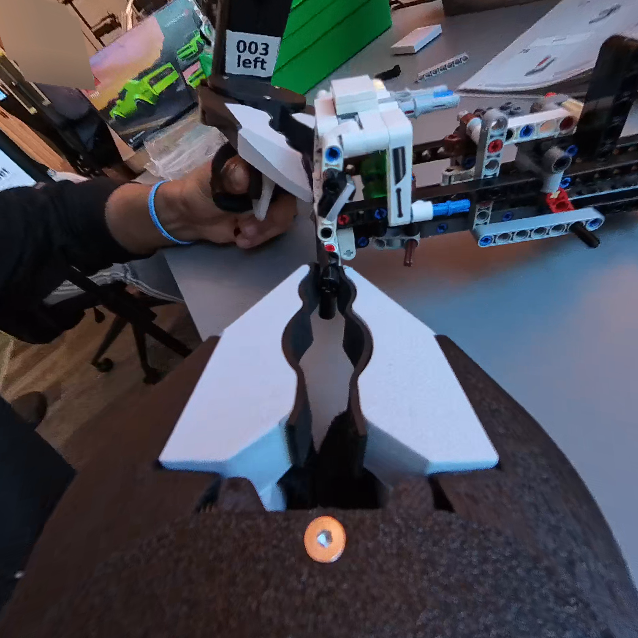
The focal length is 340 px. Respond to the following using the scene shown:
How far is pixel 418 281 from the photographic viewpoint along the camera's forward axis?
209mm

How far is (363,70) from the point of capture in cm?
48.2

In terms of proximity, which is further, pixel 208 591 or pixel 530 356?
pixel 530 356

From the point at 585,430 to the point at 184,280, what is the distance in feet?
1.08

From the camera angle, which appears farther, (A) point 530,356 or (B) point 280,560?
(A) point 530,356

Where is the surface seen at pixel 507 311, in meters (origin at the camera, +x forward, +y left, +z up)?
(0.171, -0.097, 0.005)

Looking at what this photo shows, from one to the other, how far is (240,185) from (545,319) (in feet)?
0.63

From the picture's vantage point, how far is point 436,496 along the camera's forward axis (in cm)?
6.1

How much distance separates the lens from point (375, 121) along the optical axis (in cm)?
12.2

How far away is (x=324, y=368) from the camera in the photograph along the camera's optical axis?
0.664 ft

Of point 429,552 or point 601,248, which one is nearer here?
point 429,552

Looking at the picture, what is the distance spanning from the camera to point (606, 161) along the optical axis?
136 millimetres

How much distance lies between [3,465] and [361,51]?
0.69m

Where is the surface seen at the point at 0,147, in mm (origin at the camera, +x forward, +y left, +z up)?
(573, 528, 287)

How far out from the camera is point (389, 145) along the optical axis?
120 millimetres

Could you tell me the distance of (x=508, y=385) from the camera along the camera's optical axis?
0.15 m

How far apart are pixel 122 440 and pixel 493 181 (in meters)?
0.16

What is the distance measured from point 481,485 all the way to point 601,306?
140 millimetres

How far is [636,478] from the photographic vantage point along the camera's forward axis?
0.12m

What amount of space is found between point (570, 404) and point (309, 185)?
15.3 centimetres

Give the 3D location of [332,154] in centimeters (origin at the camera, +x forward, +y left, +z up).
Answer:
(12.3, -0.5, 6.1)
